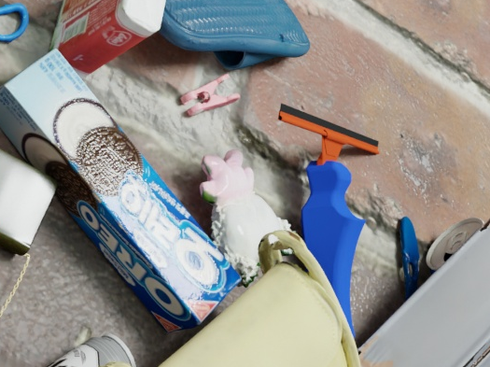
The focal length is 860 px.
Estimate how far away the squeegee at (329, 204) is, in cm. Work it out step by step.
Edges: (308, 114), (351, 328)
True size ≈ 19.2 cm
Apparent size = √((351 - 308)² + (328 - 114)²) = 218 px
Distance from the camera = focal length × true size / apparent size = 860 × 19.2 / 218 = 75.7 cm
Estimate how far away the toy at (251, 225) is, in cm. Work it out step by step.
Edges: (205, 155), (248, 284)
True size ≈ 11.3 cm
Apparent size = √((248 - 205)² + (284 - 155)²) = 136 px
Distance from the camera = focal length × true size / apparent size = 860 × 11.3 / 136 = 71.5 cm
